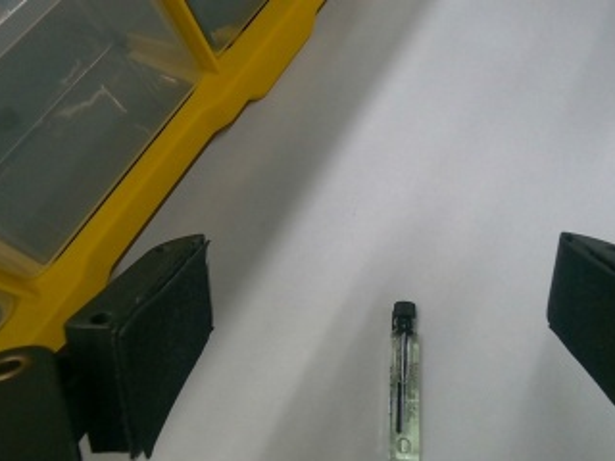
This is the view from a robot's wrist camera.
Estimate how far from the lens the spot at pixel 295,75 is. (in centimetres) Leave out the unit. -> 21.8
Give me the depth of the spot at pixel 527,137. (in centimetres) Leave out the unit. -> 17.2
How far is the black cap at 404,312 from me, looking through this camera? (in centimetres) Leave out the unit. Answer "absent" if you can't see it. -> 14.7
